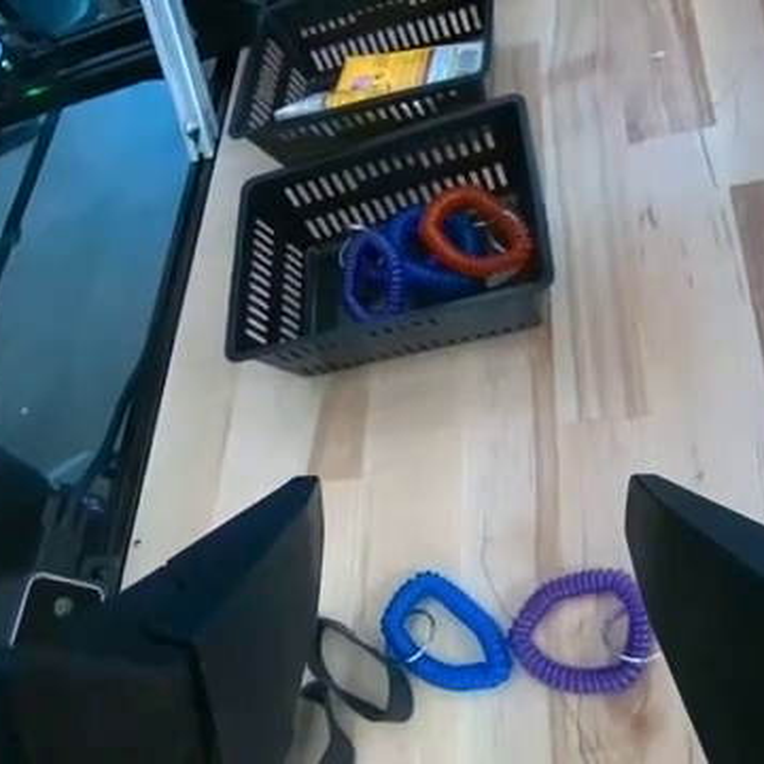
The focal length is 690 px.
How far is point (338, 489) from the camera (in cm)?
33.4
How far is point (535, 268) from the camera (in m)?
0.346
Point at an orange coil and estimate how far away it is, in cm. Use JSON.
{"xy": [467, 198], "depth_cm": 35.2}
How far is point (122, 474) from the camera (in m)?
0.383
